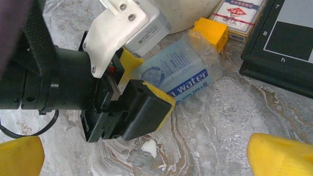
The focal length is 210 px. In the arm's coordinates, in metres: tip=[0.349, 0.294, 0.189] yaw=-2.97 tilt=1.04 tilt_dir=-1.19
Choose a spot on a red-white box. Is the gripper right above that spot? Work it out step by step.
Red-white box: pixel (241, 3)
Spot straight below the gripper: (198, 173)
Gap right in the picture: about 0.094 m
Gap up in the picture: about 0.203 m
Picture right, in the arm's axes = (cos(yaw), sin(yaw)) = (cos(-2.97), sin(-2.97)) = (-0.985, -0.171)
Picture up, in the arm's axes = (-sin(yaw), cos(yaw)) = (0.171, -0.985)
Move = gap right * picture right + gap up * picture up = 0.094 * (-0.985, -0.171) + 0.203 * (0.171, -0.985) = (-0.058, -0.216) m
Target = tip + move = (0.349, 0.294) + (-0.058, -0.216) = (0.291, 0.078) m
Length of the move = sqrt((-0.058)^2 + (-0.216)^2) = 0.224 m
Lined up (within 0.02 m)? 0.224 >= 0.02, so no
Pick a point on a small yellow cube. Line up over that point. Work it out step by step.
Small yellow cube: pixel (210, 34)
Spot straight below the gripper: (198, 173)
Gap right in the picture: about 0.045 m
Gap up in the picture: about 0.153 m
Picture right, in the arm's axes = (cos(yaw), sin(yaw)) = (cos(-2.97), sin(-2.97)) = (-0.985, -0.171)
Picture up, in the arm's axes = (-sin(yaw), cos(yaw)) = (0.171, -0.985)
Move = gap right * picture right + gap up * picture up = 0.045 * (-0.985, -0.171) + 0.153 * (0.171, -0.985) = (-0.018, -0.158) m
Target = tip + move = (0.349, 0.294) + (-0.018, -0.158) = (0.331, 0.136) m
Length of the move = sqrt((-0.018)^2 + (-0.158)^2) = 0.159 m
Lined up before moving (within 0.02 m)? 0.159 >= 0.02, so no
